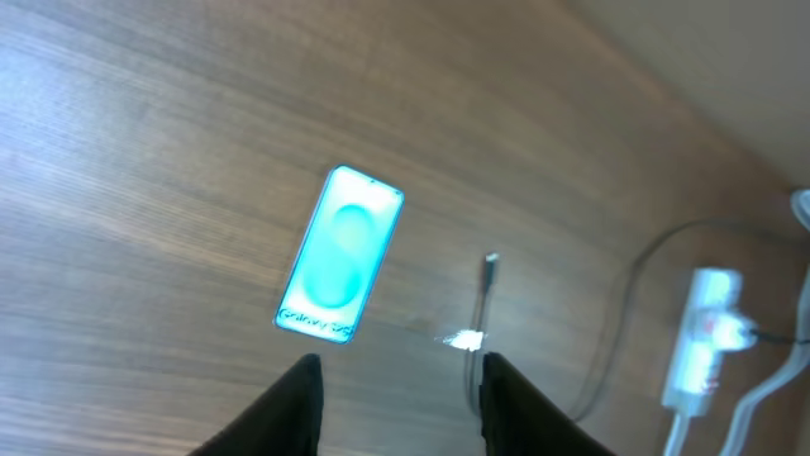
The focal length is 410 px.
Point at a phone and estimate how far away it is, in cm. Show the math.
Location: (352, 222)
Edge pixels: (310, 335), (370, 177)
Span in pixels = √((370 - 310)² + (335 - 177)²) = 169 px
Physical span ≈ 14.7 cm
Depth = focal length × physical span / span in pixels = 410 × 14.7 / 169 = 35.7 cm
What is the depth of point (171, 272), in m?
0.311
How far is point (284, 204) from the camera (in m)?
0.342
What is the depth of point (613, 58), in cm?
48.2
